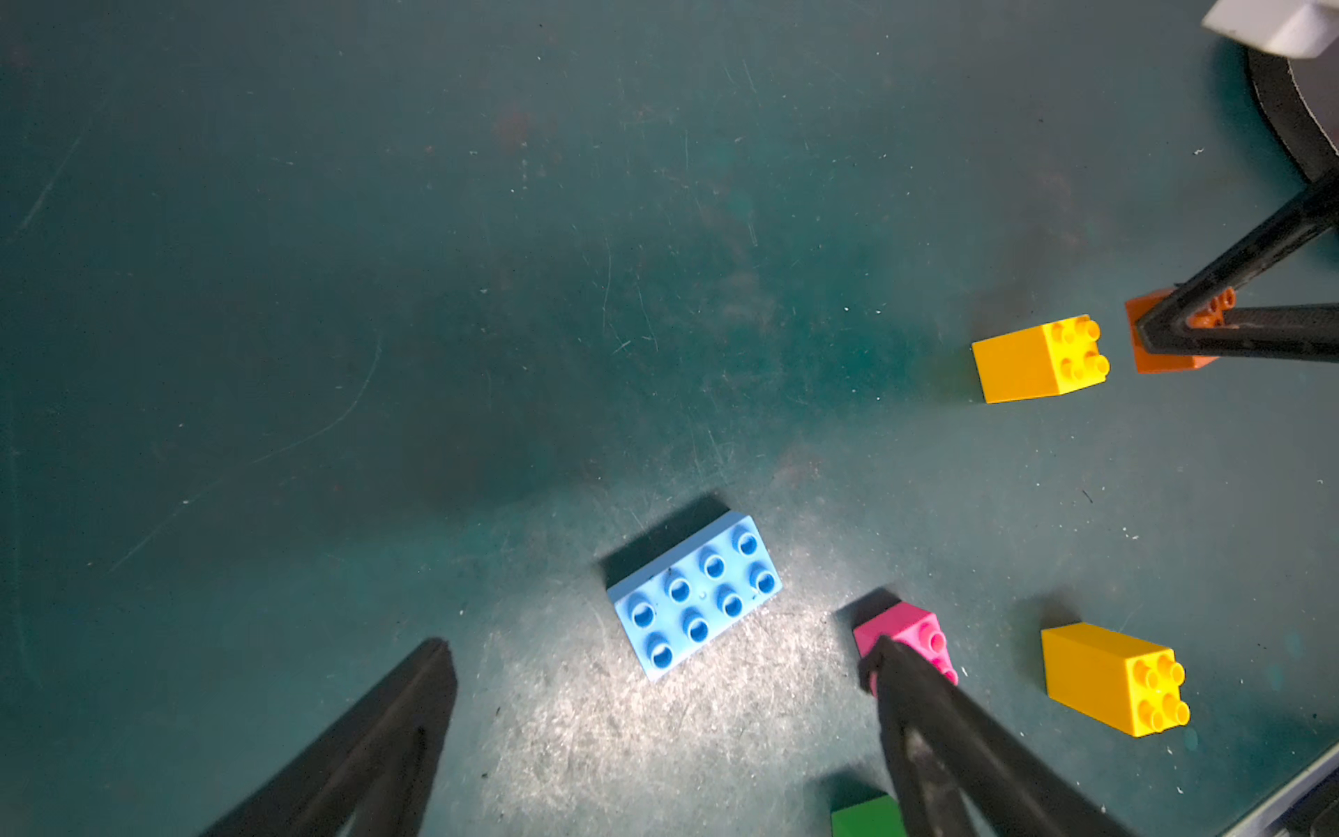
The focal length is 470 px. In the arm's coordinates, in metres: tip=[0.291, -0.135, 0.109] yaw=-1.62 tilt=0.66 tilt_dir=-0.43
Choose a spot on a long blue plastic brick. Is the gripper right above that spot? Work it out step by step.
Long blue plastic brick: pixel (699, 588)
Going straight down, the gripper lands at: (598, 576)
Error right in the image ≈ 0.036 m
Error up in the image ≈ -0.002 m
Image right, in the arm's axes = (cos(yaw), sin(yaw)) = (cos(-1.62), sin(-1.62)) = (-0.049, -0.999)
Image up, in the arm's axes = (-sin(yaw), cos(yaw)) = (0.999, -0.049)
Move = error right × image right + error up × image up = 0.036 × (-0.049, -0.999) + (-0.002) × (0.999, -0.049) = (-0.004, -0.036) m
New position = tip + move = (0.291, -0.135) + (-0.004, -0.036) = (0.287, -0.171) m
Length of the move = √((-0.004)² + (-0.036)²) = 0.036 m
Lined up (within 0.02 m)? 0.036 ≥ 0.02, so no
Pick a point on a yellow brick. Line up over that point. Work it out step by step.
Yellow brick: pixel (1039, 361)
Going straight down, the gripper lands at: (598, 576)
Error right in the image ≈ 0.199 m
Error up in the image ≈ 0.085 m
Image right, in the arm's axes = (cos(yaw), sin(yaw)) = (cos(-1.62), sin(-1.62)) = (-0.049, -0.999)
Image up, in the arm's axes = (-sin(yaw), cos(yaw)) = (0.999, -0.049)
Move = error right × image right + error up × image up = 0.199 × (-0.049, -0.999) + 0.085 × (0.999, -0.049) = (0.075, -0.203) m
New position = tip + move = (0.291, -0.135) + (0.075, -0.203) = (0.366, -0.338) m
Length of the move = √(0.075² + (-0.203)²) = 0.216 m
Lined up before the move (within 0.02 m)? 0.216 ≥ 0.02, so no
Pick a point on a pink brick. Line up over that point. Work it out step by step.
Pink brick: pixel (904, 623)
Going straight down, the gripper lands at: (598, 576)
Error right in the image ≈ 0.133 m
Error up in the image ≈ -0.023 m
Image right, in the arm's axes = (cos(yaw), sin(yaw)) = (cos(-1.62), sin(-1.62)) = (-0.049, -0.999)
Image up, in the arm's axes = (-sin(yaw), cos(yaw)) = (0.999, -0.049)
Move = error right × image right + error up × image up = 0.133 × (-0.049, -0.999) + (-0.023) × (0.999, -0.049) = (-0.029, -0.132) m
New position = tip + move = (0.291, -0.135) + (-0.029, -0.132) = (0.262, -0.267) m
Length of the move = √((-0.029)² + (-0.132)²) = 0.135 m
Lined up before the move (within 0.02 m)? 0.135 ≥ 0.02, so no
